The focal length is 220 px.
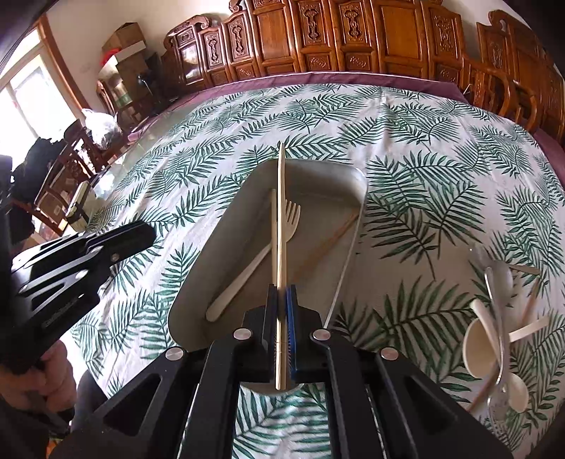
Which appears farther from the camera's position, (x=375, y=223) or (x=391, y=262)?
(x=375, y=223)

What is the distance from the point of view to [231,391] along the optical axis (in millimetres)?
53

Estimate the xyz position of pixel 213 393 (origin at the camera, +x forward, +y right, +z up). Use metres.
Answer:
(0.050, -0.020, -0.046)

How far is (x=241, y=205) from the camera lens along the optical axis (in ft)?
0.72

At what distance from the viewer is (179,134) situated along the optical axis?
513mm

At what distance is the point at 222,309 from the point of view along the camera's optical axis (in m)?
0.20

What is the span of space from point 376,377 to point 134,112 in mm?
1892

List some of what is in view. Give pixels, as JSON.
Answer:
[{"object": "bright window", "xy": [21, 106]}]

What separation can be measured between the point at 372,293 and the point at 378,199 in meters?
0.11

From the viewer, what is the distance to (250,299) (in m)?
0.20

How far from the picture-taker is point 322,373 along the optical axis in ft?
0.22

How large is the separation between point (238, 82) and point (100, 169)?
3.677 feet

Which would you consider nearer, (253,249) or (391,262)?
(391,262)

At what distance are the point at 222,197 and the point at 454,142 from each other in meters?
0.40

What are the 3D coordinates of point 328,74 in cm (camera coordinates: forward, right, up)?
(83.2, 23.1, 80.6)

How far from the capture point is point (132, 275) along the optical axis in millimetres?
263

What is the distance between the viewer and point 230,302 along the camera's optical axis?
20.6 centimetres
